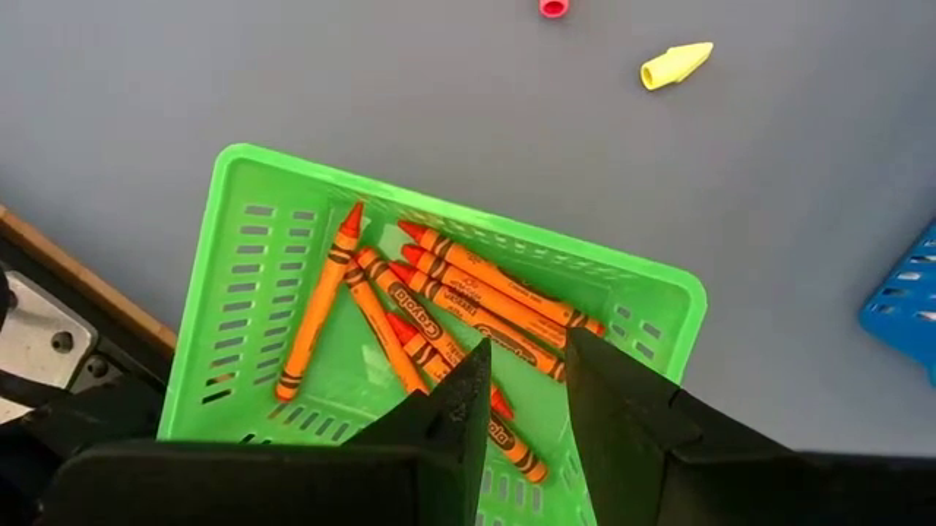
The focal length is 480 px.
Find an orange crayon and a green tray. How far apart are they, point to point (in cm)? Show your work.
Orange crayon: pixel (433, 241), depth ≈ 18.8 cm
Green tray: pixel (281, 197), depth ≈ 17.1 cm
Difference across the image ≈ 5.6 cm
Depth difference = 18.8 − 17.1 = 1.7 cm
Distance = √(difference across the image² + depth difference²) = √(5.6² + 1.7²) = 5.9 cm
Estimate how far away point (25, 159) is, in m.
0.221
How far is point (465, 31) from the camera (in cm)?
19.0
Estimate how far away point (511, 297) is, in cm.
18.7
